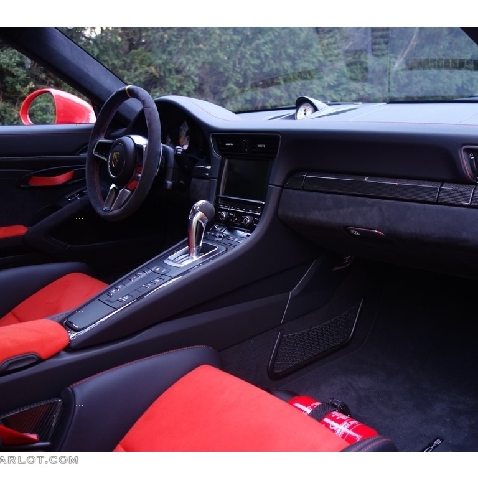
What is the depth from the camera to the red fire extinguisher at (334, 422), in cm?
159.2
